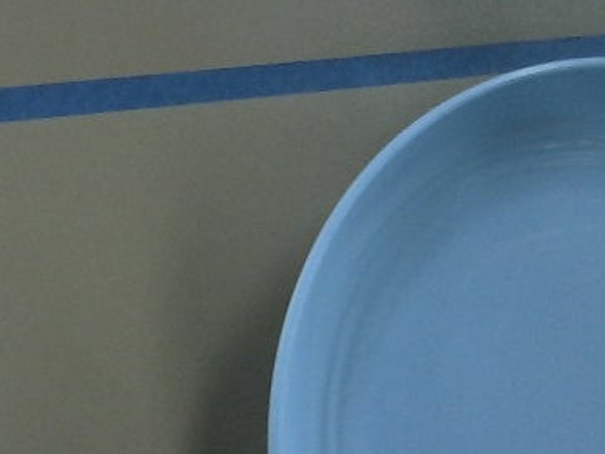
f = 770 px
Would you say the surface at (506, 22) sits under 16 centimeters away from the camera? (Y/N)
N
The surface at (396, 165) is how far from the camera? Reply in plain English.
Measured from the camera, the surface at (396, 165) is 19.6 centimeters away.
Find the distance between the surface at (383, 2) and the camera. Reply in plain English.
The depth of the surface at (383, 2) is 23.3 centimeters.
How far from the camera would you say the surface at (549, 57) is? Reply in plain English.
The z-distance from the camera to the surface at (549, 57) is 24.3 centimeters.
